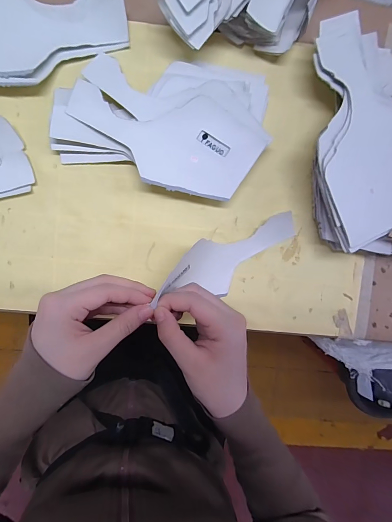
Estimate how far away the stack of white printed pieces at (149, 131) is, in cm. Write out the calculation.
Edge pixels: (53, 99), (267, 144)
Physical size ≈ 22.3 cm
Apparent size = √((267 - 53)² + (144 - 99)²) = 219 px
Focal length ≈ 290 px
Distance from the camera = focal length × physical size / apparent size = 290 × 22.3 / 219 = 29.5 cm
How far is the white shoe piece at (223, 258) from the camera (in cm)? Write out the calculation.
Edge pixels: (151, 307), (291, 214)
Physical size ≈ 17.5 cm
Apparent size = √((291 - 151)² + (307 - 214)²) = 168 px
Distance from the camera = focal length × physical size / apparent size = 290 × 17.5 / 168 = 30.2 cm
